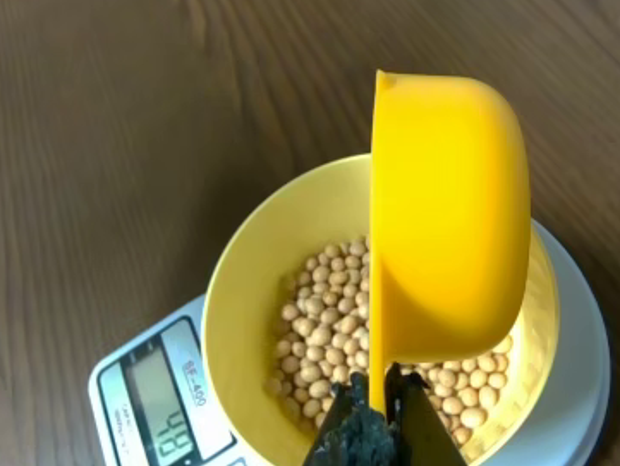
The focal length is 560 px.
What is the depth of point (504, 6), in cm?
35.7
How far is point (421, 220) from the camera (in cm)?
9.4
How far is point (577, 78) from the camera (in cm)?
31.7
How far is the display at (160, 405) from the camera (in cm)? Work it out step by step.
Physical size ~ 5.0 cm
Edges: (146, 356), (176, 459)
Apparent size = sqrt((176 - 146)**2 + (459 - 356)**2) = 107 px
Depth = focal length * physical size / apparent size = 560 * 5.0 / 107 = 26.2 cm
